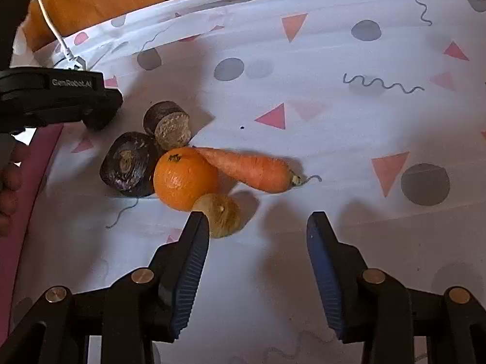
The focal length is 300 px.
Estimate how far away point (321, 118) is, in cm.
21.4
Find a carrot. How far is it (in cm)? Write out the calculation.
Pixel: (249, 172)
Endpoints: (202, 157), (293, 181)
Size in the image = sqrt((293 - 202)**2 + (181 - 157)**2) = 94 px
Real size ~ 5.6 cm
Distance from the camera = focal length * real size / size in the image = 300 * 5.6 / 94 = 17.9 cm
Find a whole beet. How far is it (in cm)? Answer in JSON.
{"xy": [129, 163], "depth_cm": 19.0}
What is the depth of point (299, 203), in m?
0.169
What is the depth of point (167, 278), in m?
0.075
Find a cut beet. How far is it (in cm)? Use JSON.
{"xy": [168, 119], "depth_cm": 21.0}
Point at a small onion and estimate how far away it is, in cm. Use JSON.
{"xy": [221, 213], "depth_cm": 15.4}
